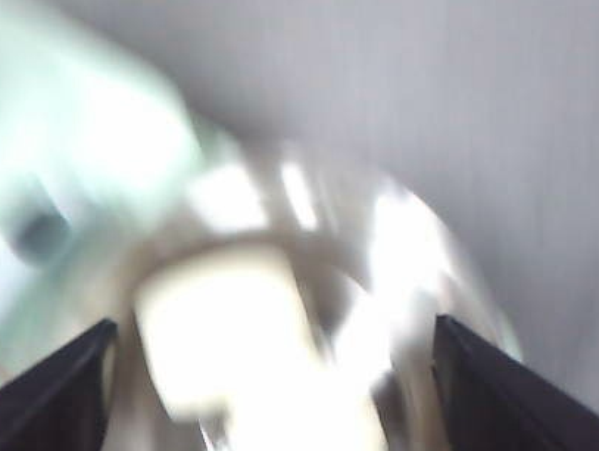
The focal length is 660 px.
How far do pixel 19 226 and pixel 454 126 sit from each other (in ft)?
0.87

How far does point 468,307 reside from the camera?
228mm

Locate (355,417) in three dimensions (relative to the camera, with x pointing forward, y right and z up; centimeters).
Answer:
(22.5, 1.8, -6.3)

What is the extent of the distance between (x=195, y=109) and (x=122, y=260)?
7.75 inches

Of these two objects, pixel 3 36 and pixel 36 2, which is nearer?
pixel 3 36

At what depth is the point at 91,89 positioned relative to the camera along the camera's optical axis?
0.31m

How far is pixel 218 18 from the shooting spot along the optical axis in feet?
1.42

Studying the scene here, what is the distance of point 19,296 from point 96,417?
0.576 feet

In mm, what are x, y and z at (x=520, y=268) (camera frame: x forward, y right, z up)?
(379, 123, -24)

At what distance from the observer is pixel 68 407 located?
0.325 ft

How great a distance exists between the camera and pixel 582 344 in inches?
14.38

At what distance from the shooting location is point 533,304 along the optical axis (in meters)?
0.37

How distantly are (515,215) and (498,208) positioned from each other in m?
0.01

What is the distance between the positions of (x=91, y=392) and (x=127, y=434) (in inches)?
6.08

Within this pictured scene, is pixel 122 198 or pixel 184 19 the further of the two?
pixel 184 19

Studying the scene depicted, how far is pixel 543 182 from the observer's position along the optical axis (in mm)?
397

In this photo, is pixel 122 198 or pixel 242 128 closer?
pixel 122 198

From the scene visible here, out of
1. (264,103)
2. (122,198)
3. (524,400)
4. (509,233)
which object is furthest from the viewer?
(264,103)

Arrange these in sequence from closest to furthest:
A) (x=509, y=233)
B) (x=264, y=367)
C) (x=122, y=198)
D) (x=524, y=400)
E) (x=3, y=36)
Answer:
1. (x=524, y=400)
2. (x=264, y=367)
3. (x=122, y=198)
4. (x=3, y=36)
5. (x=509, y=233)

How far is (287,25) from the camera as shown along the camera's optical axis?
0.43 m

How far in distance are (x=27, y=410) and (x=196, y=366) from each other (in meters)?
0.15

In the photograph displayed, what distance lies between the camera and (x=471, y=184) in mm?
396

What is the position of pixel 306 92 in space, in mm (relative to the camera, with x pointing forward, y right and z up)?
(416, 5, 85)
